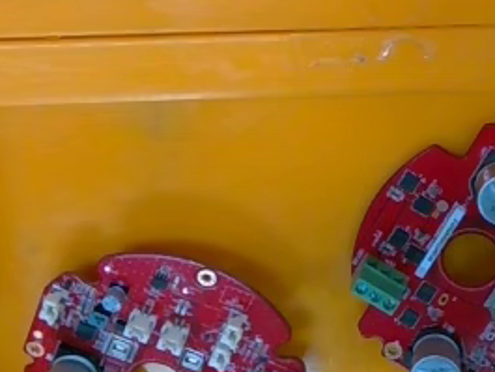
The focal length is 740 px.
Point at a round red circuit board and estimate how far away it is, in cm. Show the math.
Location: (206, 335)
Edges: (30, 327), (303, 369)
Apparent size = √((303 − 30)² + (369 − 327)²) = 276 px
Actual size ≈ 9.1 cm
Depth = focal length × actual size ÷ apparent size = 740 × 9.1 ÷ 276 = 24.4 cm
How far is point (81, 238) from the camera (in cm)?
24.2
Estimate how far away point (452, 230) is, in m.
0.237
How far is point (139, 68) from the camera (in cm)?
16.2
